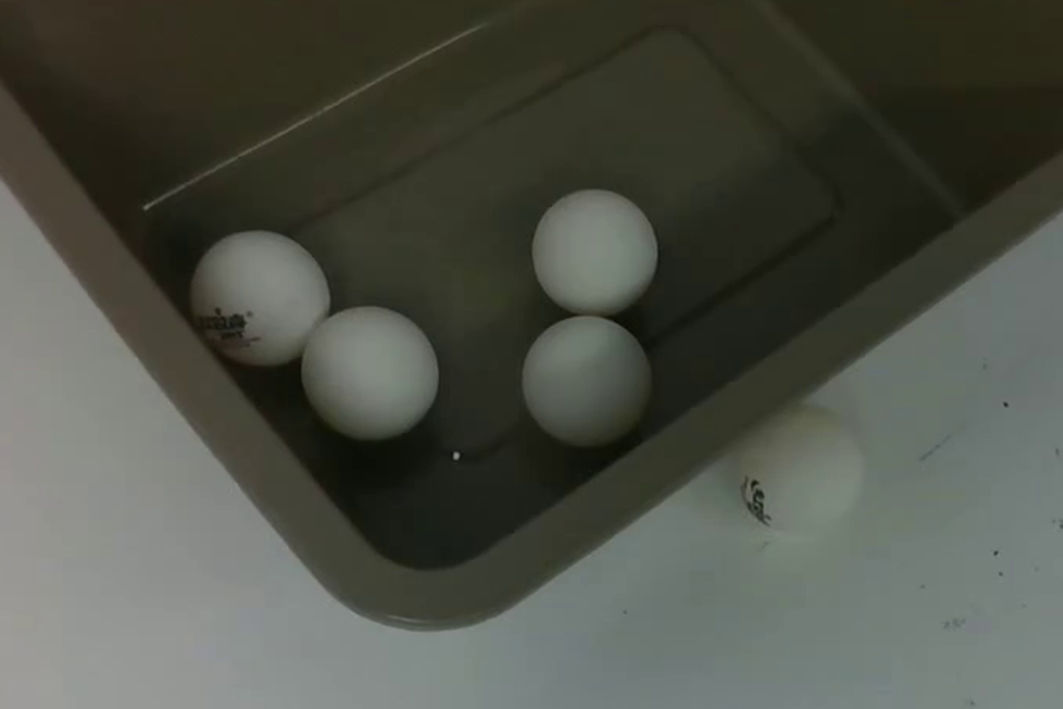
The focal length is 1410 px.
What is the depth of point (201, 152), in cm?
46.1
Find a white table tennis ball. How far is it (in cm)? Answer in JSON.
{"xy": [257, 279], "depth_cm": 40.9}
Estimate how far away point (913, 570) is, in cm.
46.0
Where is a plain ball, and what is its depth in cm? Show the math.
Position in the image: (369, 358)
Endpoints: (301, 374), (438, 374)
Apparent size = 438 - 301 = 137 px
Real size ≈ 4.0 cm
Depth = focal length · real size / apparent size = 1410 · 4.0 / 137 = 41.2 cm
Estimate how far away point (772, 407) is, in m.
0.356
